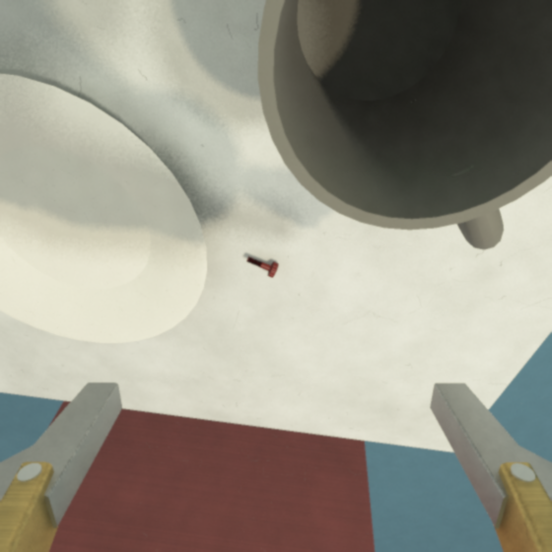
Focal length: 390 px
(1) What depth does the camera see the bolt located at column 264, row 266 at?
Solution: 22.7cm
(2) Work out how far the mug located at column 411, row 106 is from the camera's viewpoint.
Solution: 14.7cm
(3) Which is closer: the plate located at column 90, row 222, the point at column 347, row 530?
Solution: the plate located at column 90, row 222
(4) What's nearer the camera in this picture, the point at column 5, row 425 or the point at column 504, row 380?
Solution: the point at column 504, row 380
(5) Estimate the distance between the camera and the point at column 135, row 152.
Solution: 17.9cm
